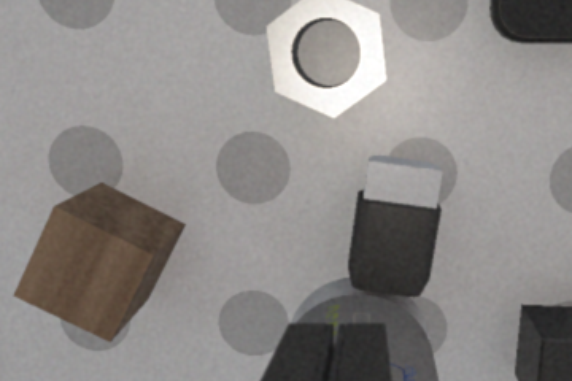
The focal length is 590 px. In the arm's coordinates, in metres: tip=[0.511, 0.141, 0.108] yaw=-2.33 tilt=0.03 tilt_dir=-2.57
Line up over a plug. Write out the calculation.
Plug: pixel (396, 226)
Where the gripper would land: (352, 222)
Gap right in the image ~ 0.014 m
Gap up in the image ~ 0.003 m
Image right, in the arm's axes = (cos(yaw), sin(yaw)) = (cos(-2.33), sin(-2.33)) = (-0.688, -0.725)
Image up, in the arm's axes = (-sin(yaw), cos(yaw)) = (0.725, -0.688)
Move = gap right * image right + gap up * image up = 0.014 * (-0.688, -0.725) + 0.003 * (0.725, -0.688) = (-0.007, -0.012) m
Target = tip + move = (0.511, 0.141) + (-0.007, -0.012) = (0.504, 0.129) m
Length of the move = sqrt((-0.007)**2 + (-0.012)**2) = 0.014 m
Lined up before moving (within 0.02 m)? 0.014 < 0.02, so yes
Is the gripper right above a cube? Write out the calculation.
Cube: pixel (99, 259)
Where the gripper would land: (352, 222)
Gap right in the image ~ -0.071 m
Gap up in the image ~ -0.001 m
Image right, in the arm's axes = (cos(yaw), sin(yaw)) = (cos(-2.33), sin(-2.33)) = (-0.688, -0.725)
Image up, in the arm's axes = (-sin(yaw), cos(yaw)) = (0.725, -0.688)
Move = gap right * image right + gap up * image up = -0.071 * (-0.688, -0.725) + (-0.001) * (0.725, -0.688) = (0.048, 0.052) m
Target = tip + move = (0.511, 0.141) + (0.048, 0.052) = (0.559, 0.193) m
Length of the move = sqrt(0.048**2 + 0.052**2) = 0.071 m
Lined up (within 0.02 m)? 0.071 >= 0.02, so no
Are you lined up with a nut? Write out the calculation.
Nut: pixel (289, 51)
Where the gripper would land: (352, 222)
Gap right in the image ~ -0.016 m
Gap up in the image ~ 0.056 m
Image right, in the arm's axes = (cos(yaw), sin(yaw)) = (cos(-2.33), sin(-2.33)) = (-0.688, -0.725)
Image up, in the arm's axes = (-sin(yaw), cos(yaw)) = (0.725, -0.688)
Move = gap right * image right + gap up * image up = -0.016 * (-0.688, -0.725) + 0.056 * (0.725, -0.688) = (0.052, -0.027) m
Target = tip + move = (0.511, 0.141) + (0.052, -0.027) = (0.563, 0.114) m
Length of the move = sqrt(0.052**2 + (-0.027)**2) = 0.059 m
Lined up (within 0.02 m)? 0.059 >= 0.02, so no
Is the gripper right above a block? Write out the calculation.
Block: pixel (569, 361)
Where the gripper would land: (352, 222)
Gap right in the image ~ 0.065 m
Gap up in the image ~ -0.038 m
Image right, in the arm's axes = (cos(yaw), sin(yaw)) = (cos(-2.33), sin(-2.33)) = (-0.688, -0.725)
Image up, in the arm's axes = (-sin(yaw), cos(yaw)) = (0.725, -0.688)
Move = gap right * image right + gap up * image up = 0.065 * (-0.688, -0.725) + (-0.038) * (0.725, -0.688) = (-0.072, -0.021) m
Target = tip + move = (0.511, 0.141) + (-0.072, -0.021) = (0.439, 0.120) m
Length of the move = sqrt((-0.072)**2 + (-0.021)**2) = 0.075 m
Lined up (within 0.02 m)? 0.075 >= 0.02, so no
